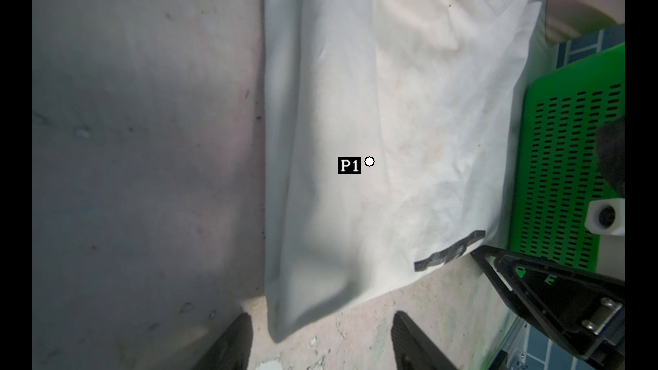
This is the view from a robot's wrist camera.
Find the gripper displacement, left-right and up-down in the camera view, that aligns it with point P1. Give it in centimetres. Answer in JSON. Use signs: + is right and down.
{"right_cm": 2.5, "down_cm": -5.9}

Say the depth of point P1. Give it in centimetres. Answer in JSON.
{"answer_cm": 10.0}

